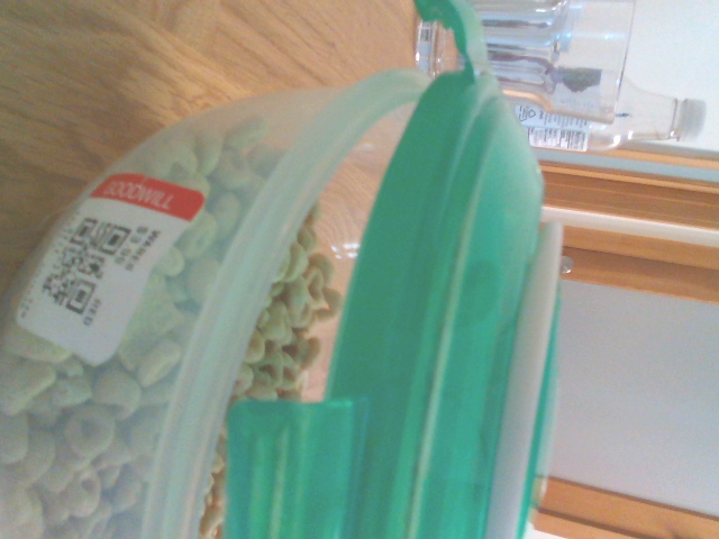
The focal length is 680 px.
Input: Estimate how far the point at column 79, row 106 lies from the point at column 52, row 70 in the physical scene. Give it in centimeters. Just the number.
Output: 1.3
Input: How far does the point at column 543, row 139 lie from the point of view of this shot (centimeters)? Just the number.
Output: 58.6
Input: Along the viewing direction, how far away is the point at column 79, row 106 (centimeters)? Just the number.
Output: 18.5
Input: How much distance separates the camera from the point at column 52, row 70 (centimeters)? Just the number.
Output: 17.4
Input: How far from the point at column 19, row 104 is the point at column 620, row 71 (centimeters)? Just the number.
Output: 43.6
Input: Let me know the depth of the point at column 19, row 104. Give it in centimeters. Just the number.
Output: 16.7
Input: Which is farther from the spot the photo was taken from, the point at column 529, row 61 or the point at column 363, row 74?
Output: point at column 529, row 61
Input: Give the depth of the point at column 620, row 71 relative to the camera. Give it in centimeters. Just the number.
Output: 49.4
